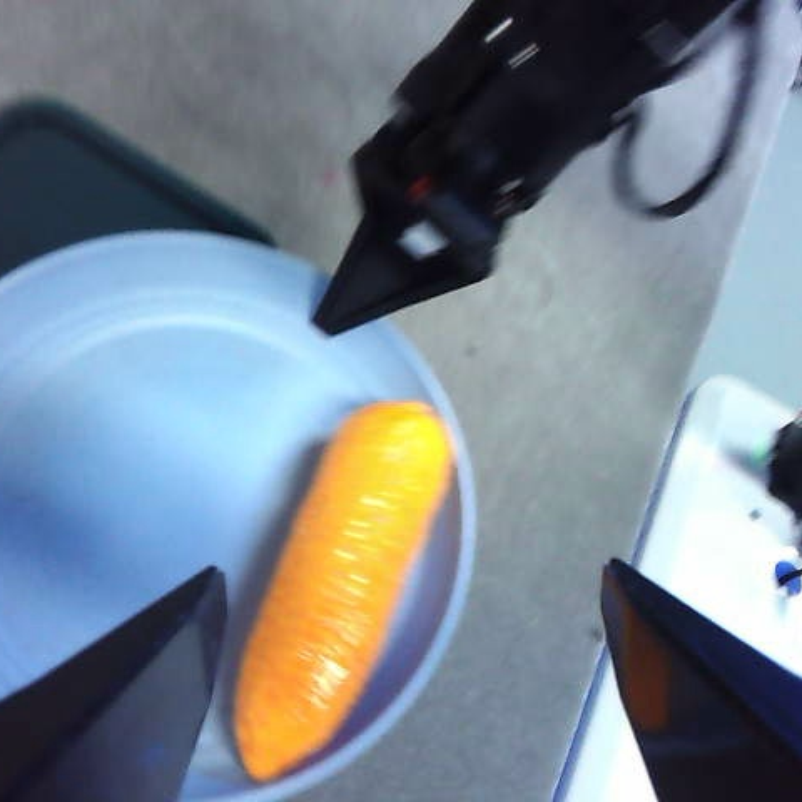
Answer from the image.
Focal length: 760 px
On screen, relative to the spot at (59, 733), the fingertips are higher.
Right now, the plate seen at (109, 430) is 21 cm from the gripper tips.
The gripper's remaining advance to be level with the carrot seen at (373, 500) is 15 cm.
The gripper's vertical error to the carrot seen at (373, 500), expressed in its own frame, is 6 cm down.
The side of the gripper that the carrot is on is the left.
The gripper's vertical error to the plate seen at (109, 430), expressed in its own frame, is 4 cm down.
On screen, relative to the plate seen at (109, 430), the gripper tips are lower.
